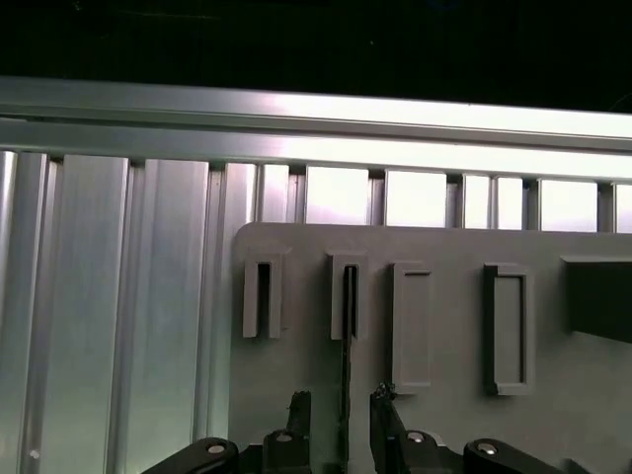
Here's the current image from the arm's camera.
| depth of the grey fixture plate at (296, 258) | 18.5cm. |
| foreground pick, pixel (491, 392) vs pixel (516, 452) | Pixel (516, 452). |
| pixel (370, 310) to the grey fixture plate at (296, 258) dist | 4.3cm. |
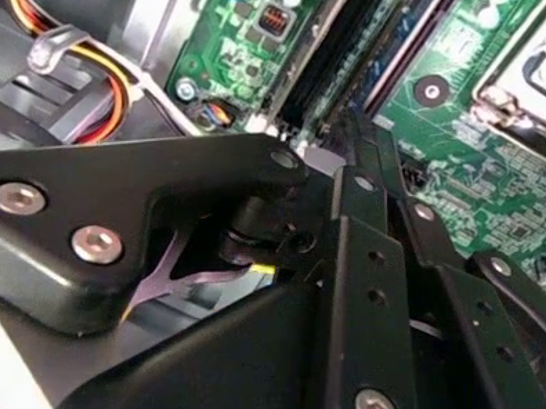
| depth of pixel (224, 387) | 6.9cm. |
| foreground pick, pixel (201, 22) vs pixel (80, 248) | Pixel (80, 248). |
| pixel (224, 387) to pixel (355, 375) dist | 1.6cm. |
